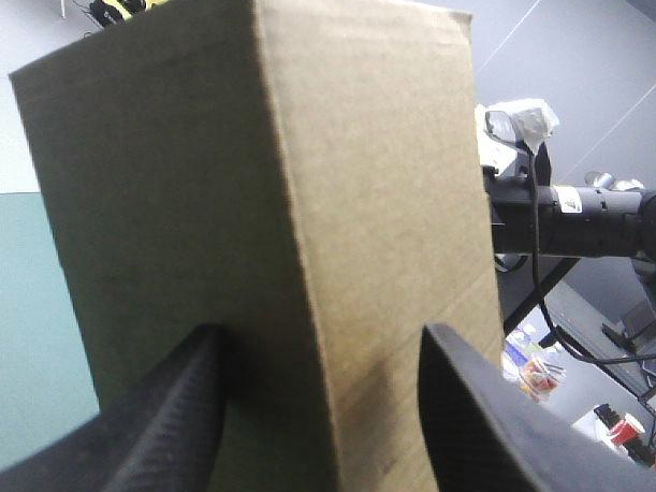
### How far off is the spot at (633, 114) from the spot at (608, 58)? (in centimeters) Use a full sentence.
The estimated distance from the spot at (633, 114) to the spot at (608, 58) is 40.0 cm.

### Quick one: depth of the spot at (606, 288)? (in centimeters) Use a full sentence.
Looking through the camera, the spot at (606, 288) is about 394.0 cm away.

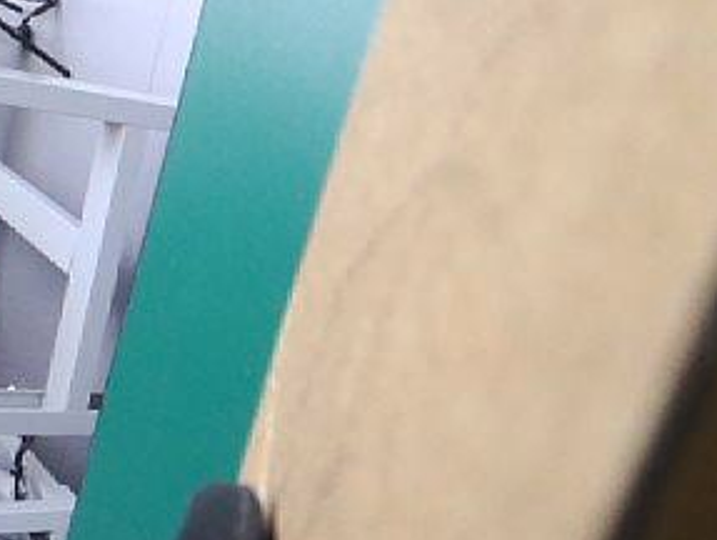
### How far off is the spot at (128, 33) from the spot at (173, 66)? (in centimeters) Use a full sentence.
The estimated distance from the spot at (128, 33) to the spot at (173, 66) is 23.2 cm.

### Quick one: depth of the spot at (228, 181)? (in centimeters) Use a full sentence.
Looking through the camera, the spot at (228, 181) is about 50.6 cm away.

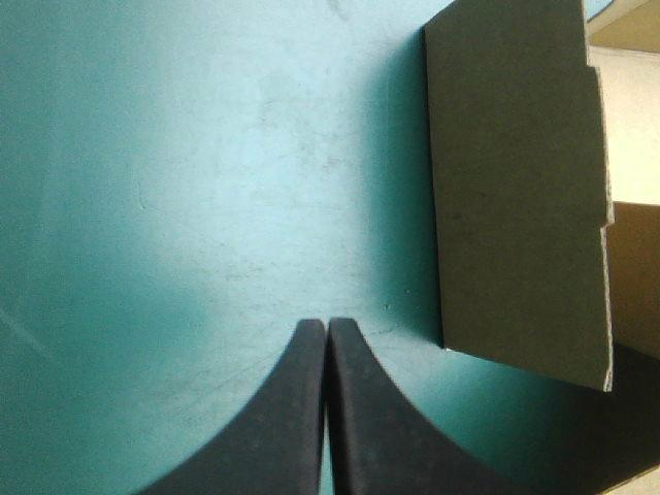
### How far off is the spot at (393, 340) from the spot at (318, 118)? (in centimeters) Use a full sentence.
The estimated distance from the spot at (393, 340) to the spot at (318, 118) is 12.3 cm.

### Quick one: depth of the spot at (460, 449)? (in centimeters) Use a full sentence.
Looking through the camera, the spot at (460, 449) is about 6.9 cm away.

